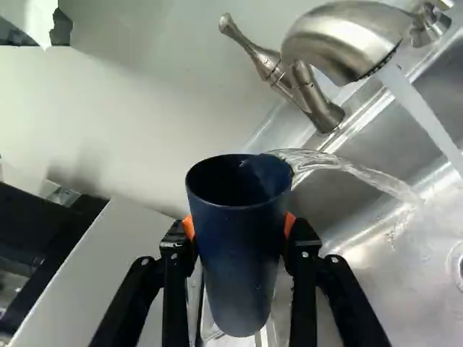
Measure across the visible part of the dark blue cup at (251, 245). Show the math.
Real size ≈ 5.8 cm
Edges: (197, 244), (281, 246)
Size in the image = √((281 − 197)² + (246 − 244)²) = 84 px
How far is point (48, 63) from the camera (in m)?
0.351
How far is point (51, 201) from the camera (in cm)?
40.2
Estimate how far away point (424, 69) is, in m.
0.249
